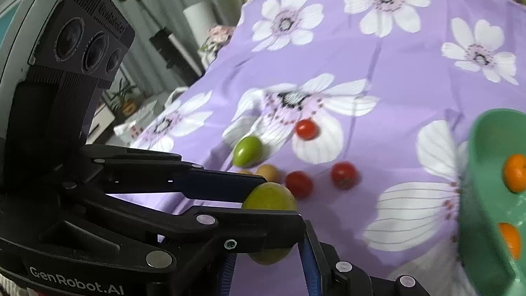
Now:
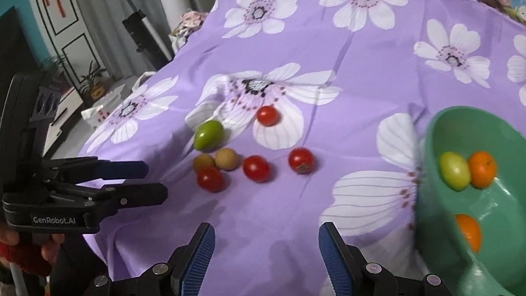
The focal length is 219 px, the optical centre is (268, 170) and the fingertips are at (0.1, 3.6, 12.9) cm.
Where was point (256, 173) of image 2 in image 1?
[299, 189]
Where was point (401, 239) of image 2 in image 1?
[446, 252]
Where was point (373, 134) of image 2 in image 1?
[413, 144]
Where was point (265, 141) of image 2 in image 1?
[306, 155]
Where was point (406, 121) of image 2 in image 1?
[445, 128]
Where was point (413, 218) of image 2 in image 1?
[457, 230]
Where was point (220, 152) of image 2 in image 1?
[261, 169]
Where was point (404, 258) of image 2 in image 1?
[448, 271]
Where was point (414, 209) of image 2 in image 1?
[457, 220]
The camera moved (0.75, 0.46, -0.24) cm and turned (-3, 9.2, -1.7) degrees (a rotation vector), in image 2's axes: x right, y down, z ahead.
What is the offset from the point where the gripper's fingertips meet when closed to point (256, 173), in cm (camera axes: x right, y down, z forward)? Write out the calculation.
Same point in image 1: (299, 189)
Lens distortion: small
Without the rotation = (299, 189) rotated by (3, -9.2, 1.7) degrees = (263, 178)
Shift in x = 263 - 256 = 7 px, too small to triangulate
Depth ≈ 20.4 cm
Right of the camera = (x - centre x) × depth / focal length = (256 - 268) × 20.4 / 219 = -1.1 cm
Down from the camera = (y - centre y) × depth / focal length = (173 - 170) × 20.4 / 219 = 0.3 cm
Offset = (right, down, depth) - fingertips = (-1.1, 0.3, 20.4) - (0.1, 3.6, 12.9) = (-1.2, -3.3, 7.5) cm
Would the fingertips close on that exact spot? no
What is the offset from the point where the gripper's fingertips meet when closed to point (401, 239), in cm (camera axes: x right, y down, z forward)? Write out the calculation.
Same point in image 1: (446, 252)
Lens distortion: too large to triangulate
Depth ≈ 12.5 cm
Right of the camera ≈ 9.2 cm
Down from the camera ≈ 4.7 cm
Offset = (right, down, depth) - fingertips = (9.2, 4.7, 12.5) - (0.1, 3.6, 12.9) = (9.1, 1.1, -0.4) cm
Would the fingertips close on that exact spot? no
